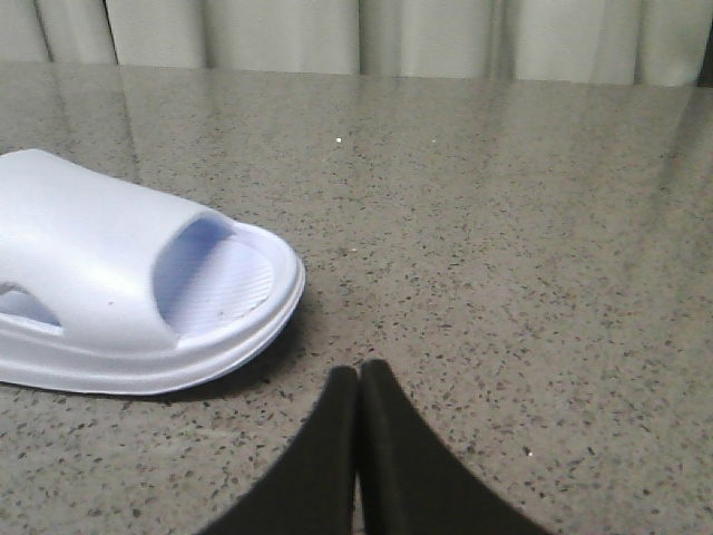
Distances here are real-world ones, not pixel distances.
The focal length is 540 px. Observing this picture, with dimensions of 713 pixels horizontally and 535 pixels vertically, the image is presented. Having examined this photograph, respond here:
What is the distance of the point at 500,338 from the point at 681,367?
68 millimetres

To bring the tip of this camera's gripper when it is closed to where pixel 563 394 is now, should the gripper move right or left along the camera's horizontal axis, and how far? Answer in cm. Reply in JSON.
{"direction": "right", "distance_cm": 7.2}

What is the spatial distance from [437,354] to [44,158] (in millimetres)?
180

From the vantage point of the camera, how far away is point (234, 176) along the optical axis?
358 mm

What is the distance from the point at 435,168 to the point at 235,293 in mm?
204

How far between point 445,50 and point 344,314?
43.8 cm

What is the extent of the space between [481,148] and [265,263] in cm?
24.1

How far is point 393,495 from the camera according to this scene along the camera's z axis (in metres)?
0.068

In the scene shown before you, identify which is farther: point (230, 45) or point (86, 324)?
point (230, 45)

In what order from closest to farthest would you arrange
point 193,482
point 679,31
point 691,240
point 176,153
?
1. point 193,482
2. point 691,240
3. point 176,153
4. point 679,31

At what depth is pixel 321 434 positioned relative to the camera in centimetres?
8.5

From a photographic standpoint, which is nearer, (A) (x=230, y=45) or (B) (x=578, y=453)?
(B) (x=578, y=453)

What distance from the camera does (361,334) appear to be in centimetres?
22.4

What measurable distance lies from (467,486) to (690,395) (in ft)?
0.554

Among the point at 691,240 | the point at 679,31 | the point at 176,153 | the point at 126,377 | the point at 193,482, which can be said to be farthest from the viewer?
the point at 679,31

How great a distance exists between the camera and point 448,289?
25.3 centimetres

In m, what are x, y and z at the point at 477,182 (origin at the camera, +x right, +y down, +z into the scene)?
(0.077, -0.048, 0.359)

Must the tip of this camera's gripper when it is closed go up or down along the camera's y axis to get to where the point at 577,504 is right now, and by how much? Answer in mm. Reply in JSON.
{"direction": "down", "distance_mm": 41}

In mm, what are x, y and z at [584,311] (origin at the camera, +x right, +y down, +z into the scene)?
(98, 24, 241)

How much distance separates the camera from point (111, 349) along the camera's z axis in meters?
0.179

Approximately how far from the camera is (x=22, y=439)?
6.93 inches

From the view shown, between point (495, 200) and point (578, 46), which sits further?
point (578, 46)

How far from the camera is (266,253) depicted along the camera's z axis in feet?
0.755

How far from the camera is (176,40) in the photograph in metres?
0.590

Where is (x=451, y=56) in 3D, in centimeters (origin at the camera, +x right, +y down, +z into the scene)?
(9.8, -21.5, 58.9)

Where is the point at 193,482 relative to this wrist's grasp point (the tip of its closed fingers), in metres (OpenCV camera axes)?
(-0.051, 0.036, 0.047)

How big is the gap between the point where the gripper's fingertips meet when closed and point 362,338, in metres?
0.105
